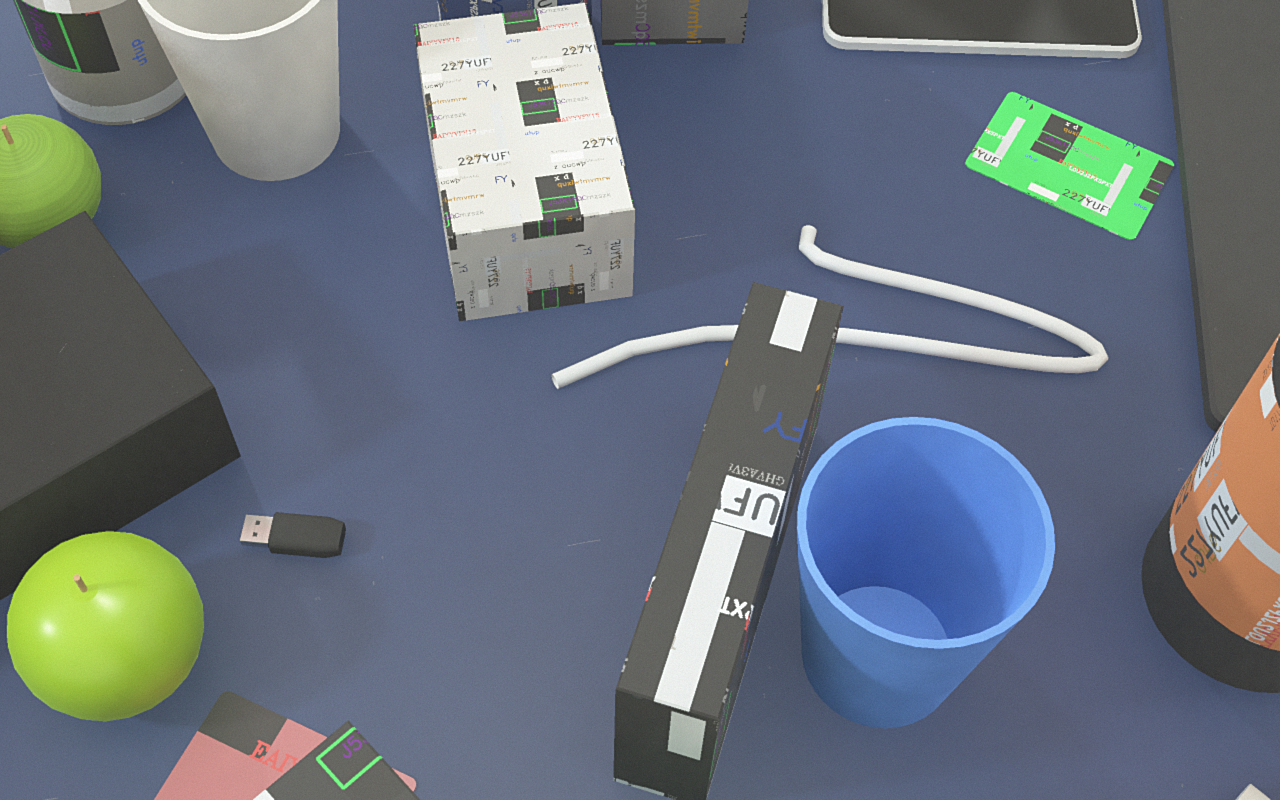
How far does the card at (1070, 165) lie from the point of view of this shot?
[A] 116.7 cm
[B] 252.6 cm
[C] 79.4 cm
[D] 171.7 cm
C
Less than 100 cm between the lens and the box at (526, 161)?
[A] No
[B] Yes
B
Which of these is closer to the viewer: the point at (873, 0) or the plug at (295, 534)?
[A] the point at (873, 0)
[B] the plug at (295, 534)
B
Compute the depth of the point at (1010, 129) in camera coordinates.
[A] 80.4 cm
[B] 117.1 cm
A
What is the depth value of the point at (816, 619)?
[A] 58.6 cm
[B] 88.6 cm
A
